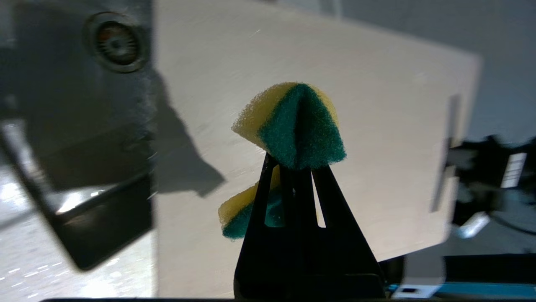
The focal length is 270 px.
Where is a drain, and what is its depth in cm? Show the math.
Position in the image: (114, 40)
Opposite edges: (91, 51), (140, 33)
Size in pixels = sqrt((140 - 91)^2 + (51 - 33)^2) = 52 px
Actual size: about 10.5 cm
Depth = focal length * actual size / size in pixels = 270 * 10.5 / 52 = 54.5 cm
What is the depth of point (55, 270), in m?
0.306
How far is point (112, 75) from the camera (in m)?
0.534
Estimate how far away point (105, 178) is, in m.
0.528
